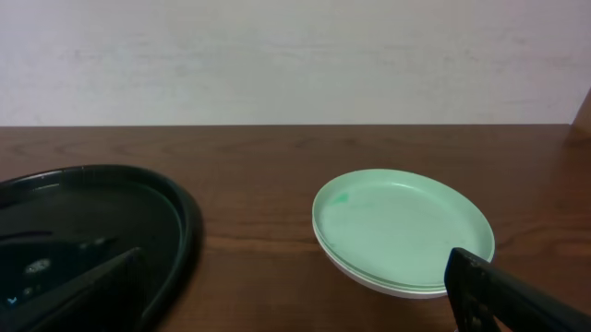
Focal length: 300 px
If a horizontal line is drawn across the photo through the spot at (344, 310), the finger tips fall above it.
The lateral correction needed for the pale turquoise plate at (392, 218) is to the right.
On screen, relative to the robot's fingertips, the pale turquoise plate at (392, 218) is higher.
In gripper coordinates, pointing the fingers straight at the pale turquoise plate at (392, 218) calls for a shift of 116 mm right and 132 mm down.
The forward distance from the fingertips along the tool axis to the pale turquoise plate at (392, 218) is 224 mm.
